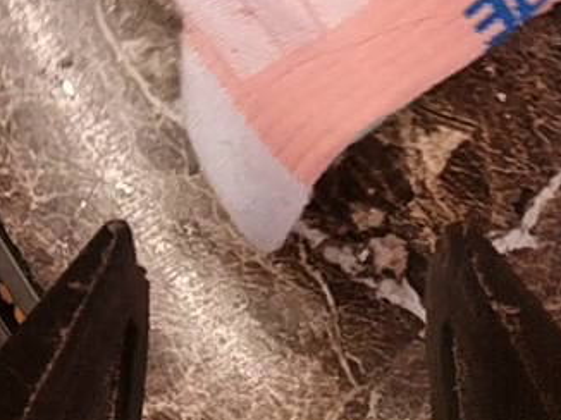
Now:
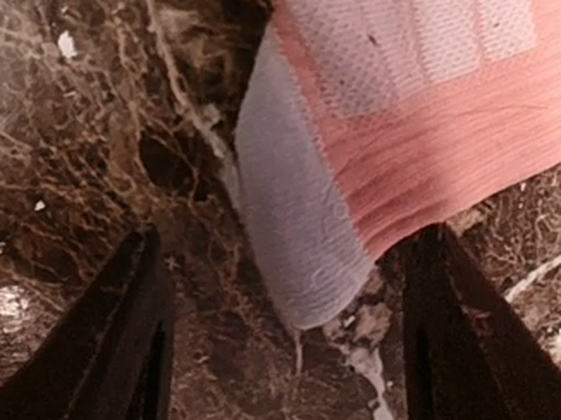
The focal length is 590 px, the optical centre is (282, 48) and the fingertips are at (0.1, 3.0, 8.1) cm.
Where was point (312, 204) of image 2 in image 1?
[235, 148]
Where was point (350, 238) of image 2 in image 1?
[274, 166]
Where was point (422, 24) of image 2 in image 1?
out of view
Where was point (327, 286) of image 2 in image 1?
[266, 208]
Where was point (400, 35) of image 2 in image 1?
[284, 1]
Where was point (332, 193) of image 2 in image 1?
[249, 135]
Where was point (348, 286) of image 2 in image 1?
[285, 206]
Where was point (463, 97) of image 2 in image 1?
[356, 30]
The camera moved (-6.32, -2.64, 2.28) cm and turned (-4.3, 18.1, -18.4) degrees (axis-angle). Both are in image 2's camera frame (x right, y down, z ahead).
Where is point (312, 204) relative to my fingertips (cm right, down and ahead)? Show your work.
Same point in image 1: (235, 148)
Lens distortion: small
Without the rotation = (235, 148) rotated by (4.3, -18.1, 18.4) degrees = (15, 57)
Shift in x = 15 - 312 = -297 px
Pixels from centre = 15 - 282 = -267 px
Depth = (focal length × move right - pixels from centre × move ahead) / shift = (590 × (-6.32) - (-267) × 2.28) / (-297) = (-3728.8 - (-608.76)) / (-297) = -3120.04 / (-297) = 10.5 cm
Right of the camera = (x - centre x) × depth / focal length = (312 - 282) × 10.5 / 590 = 0.5 cm
Down from the camera = (y - centre y) × depth / focal length = (204 - 48) × 10.5 / 590 = 2.8 cm
Offset = (right, down, depth) - fingertips = (0.5, 2.8, 10.5) - (0.1, 3.0, 8.1) = (0.4, -0.2, 2.4) cm
Would closing now pinch that exact spot? no
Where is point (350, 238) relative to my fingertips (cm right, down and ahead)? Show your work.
Same point in image 1: (274, 166)
Lens distortion: small
Without the rotation = (274, 166) rotated by (4.3, -18.1, 18.4) degrees = (52, 87)
Shift in x = 52 - 350 = -298 px
Pixels from centre = 52 - 282 = -230 px
Depth = (focal length × move right - pixels from centre × move ahead) / shift = (590 × (-6.32) - (-230) × 2.28) / (-298) = (-3728.8 - (-524.4)) / (-298) = -3204.4 / (-298) = 10.8 cm
Right of the camera = (x - centre x) × depth / focal length = (350 - 282) × 10.8 / 590 = 1.2 cm
Down from the camera = (y - centre y) × depth / focal length = (238 - 48) × 10.8 / 590 = 3.5 cm
Offset = (right, down, depth) - fingertips = (1.2, 3.5, 10.8) - (0.1, 3.0, 8.1) = (1.1, 0.5, 2.7) cm
Would closing now pinch that exact spot? no
